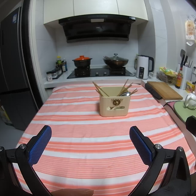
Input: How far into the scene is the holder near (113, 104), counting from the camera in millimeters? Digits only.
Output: 462
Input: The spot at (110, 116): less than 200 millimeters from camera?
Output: Nope.
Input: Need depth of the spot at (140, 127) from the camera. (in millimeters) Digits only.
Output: 418
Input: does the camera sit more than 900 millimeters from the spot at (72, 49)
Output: Yep.
